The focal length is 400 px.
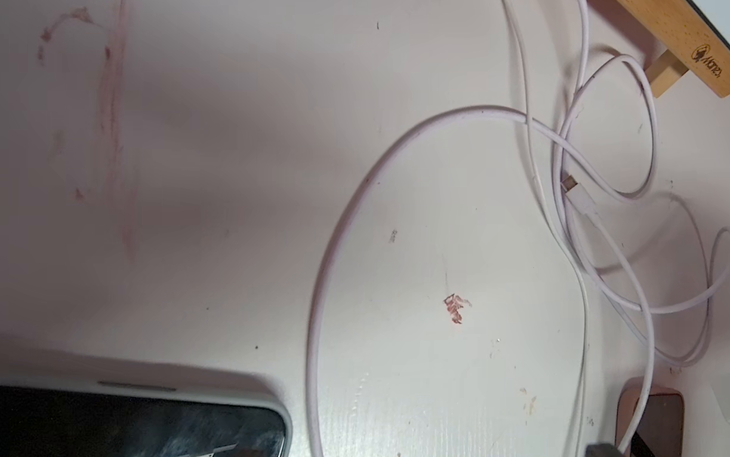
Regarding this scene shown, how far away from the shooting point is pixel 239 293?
15.8 centimetres

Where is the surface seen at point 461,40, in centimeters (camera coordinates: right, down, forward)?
(5.1, -9.2, 20.6)

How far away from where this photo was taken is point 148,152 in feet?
0.49

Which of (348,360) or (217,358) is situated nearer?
(217,358)

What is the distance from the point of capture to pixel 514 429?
216 mm

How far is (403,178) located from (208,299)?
0.09 metres

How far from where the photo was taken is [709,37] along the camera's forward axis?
0.21m

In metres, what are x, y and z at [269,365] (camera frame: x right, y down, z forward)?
(-0.035, 0.049, 0.162)

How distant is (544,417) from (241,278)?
7.46 inches

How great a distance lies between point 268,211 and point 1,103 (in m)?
0.08

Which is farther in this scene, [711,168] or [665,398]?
[711,168]

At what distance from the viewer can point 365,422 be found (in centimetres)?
17.8

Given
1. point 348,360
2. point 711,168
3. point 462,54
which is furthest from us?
point 711,168

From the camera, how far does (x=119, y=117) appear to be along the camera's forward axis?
14.5 centimetres

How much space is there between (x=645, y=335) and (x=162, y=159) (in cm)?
32.3

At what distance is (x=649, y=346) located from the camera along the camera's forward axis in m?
0.26

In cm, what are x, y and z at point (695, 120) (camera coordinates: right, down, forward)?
(29.5, -9.0, 31.9)

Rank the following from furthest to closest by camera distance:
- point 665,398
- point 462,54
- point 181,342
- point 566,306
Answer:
1. point 665,398
2. point 566,306
3. point 462,54
4. point 181,342

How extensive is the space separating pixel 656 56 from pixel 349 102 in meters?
0.28

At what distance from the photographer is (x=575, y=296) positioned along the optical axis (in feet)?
0.79

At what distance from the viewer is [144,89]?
14.8 cm

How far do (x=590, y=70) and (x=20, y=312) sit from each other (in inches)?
12.00
